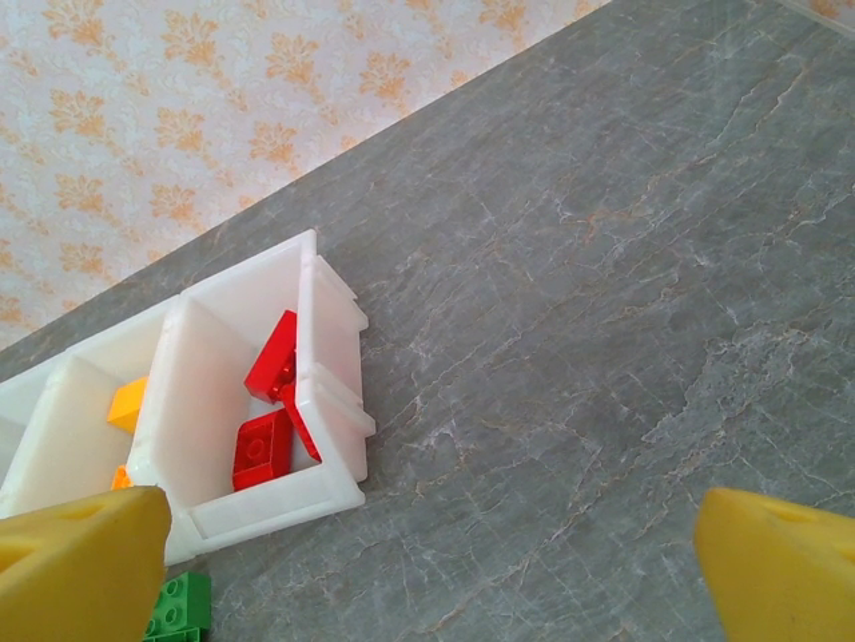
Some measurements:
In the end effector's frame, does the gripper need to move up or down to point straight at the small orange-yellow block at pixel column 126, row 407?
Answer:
down
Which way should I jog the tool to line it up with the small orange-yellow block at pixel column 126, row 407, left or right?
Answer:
left
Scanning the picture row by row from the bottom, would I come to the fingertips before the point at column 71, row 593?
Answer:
no
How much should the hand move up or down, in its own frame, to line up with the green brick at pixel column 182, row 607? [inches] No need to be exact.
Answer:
9 down
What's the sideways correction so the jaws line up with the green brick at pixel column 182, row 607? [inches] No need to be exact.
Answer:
6 to the left
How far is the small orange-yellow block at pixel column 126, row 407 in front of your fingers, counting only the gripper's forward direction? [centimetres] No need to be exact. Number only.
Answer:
28
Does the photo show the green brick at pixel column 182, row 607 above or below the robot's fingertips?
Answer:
below
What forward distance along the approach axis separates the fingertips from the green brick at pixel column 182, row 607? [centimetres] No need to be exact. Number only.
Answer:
13
